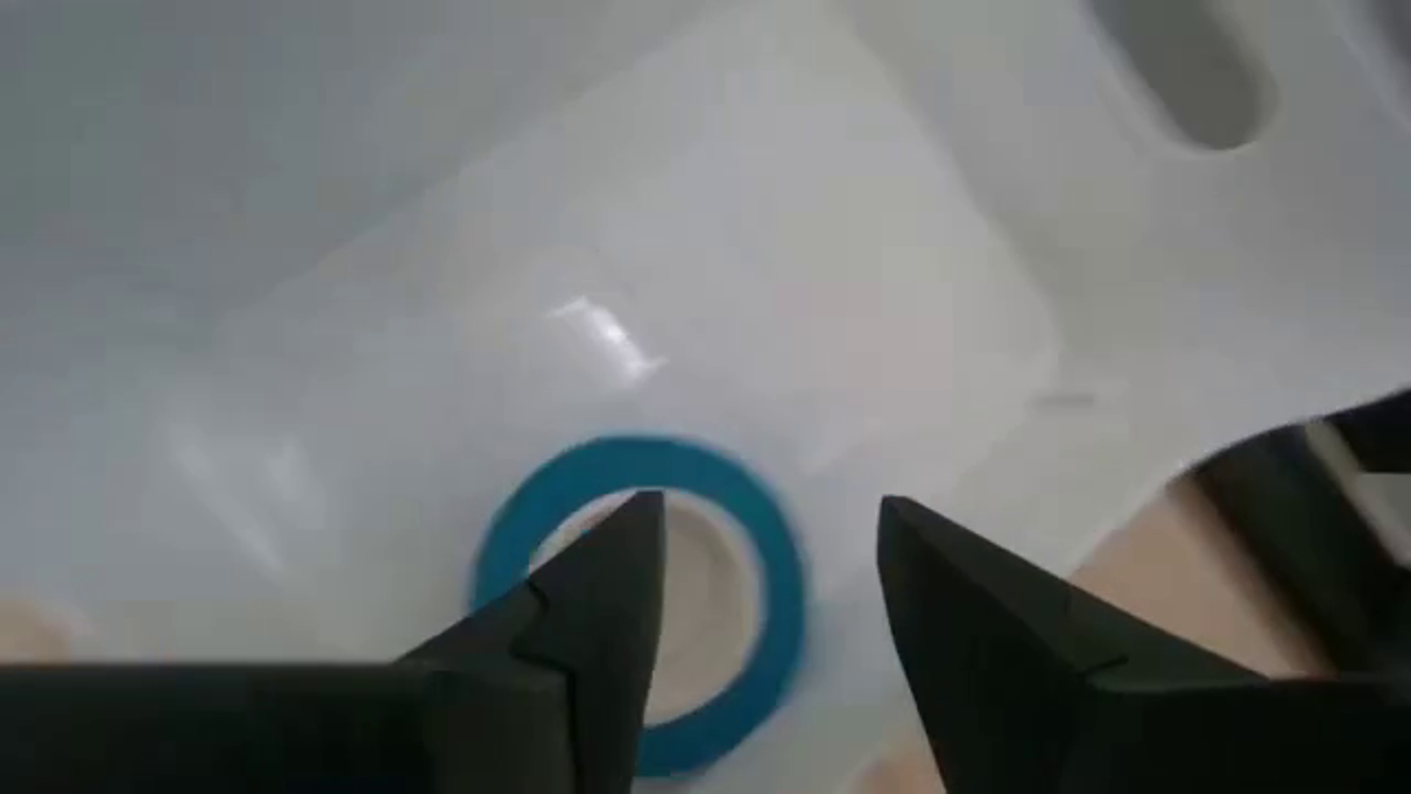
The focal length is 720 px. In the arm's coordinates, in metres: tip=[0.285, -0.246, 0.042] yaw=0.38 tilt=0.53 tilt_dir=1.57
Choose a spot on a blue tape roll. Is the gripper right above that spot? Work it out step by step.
Blue tape roll: at (614, 464)
Going straight down, the gripper lands at: (736, 515)
Offset right in the picture: about -0.023 m
Offset up in the picture: about 0.009 m
Picture right, in the arm's axes = (cos(yaw), sin(yaw)) = (cos(0.38), sin(0.38)) = (0.929, 0.371)
Picture up, in the arm's axes = (-sin(yaw), cos(yaw)) = (-0.371, 0.929)
Move = offset right * picture right + offset up * picture up = -0.023 * (0.929, 0.371) + 0.009 * (-0.371, 0.929) = (-0.025, 0.000) m
Goal = tip + move = (0.285, -0.246) + (-0.025, 0.000) = (0.260, -0.246) m
Distance to move = sqrt((-0.025)^2 + 0.000^2) = 0.025 m
Lined up (within 0.02 m)? 0.025 >= 0.02, so no
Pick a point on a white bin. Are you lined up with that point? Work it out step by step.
White bin: at (424, 239)
Going straight down, the gripper lands at: (736, 515)
Offset right in the picture: about -0.062 m
Offset up in the picture: about 0.057 m
Picture right, in the arm's axes = (cos(yaw), sin(yaw)) = (cos(0.38), sin(0.38)) = (0.929, 0.371)
Picture up, in the arm's axes = (-sin(yaw), cos(yaw)) = (-0.371, 0.929)
Move = offset right * picture right + offset up * picture up = -0.062 * (0.929, 0.371) + 0.057 * (-0.371, 0.929) = (-0.079, 0.030) m
Goal = tip + move = (0.285, -0.246) + (-0.079, 0.030) = (0.206, -0.216) m
Distance to move = sqrt((-0.079)^2 + 0.030^2) = 0.085 m
Lined up (within 0.02 m)? 0.085 >= 0.02, so no
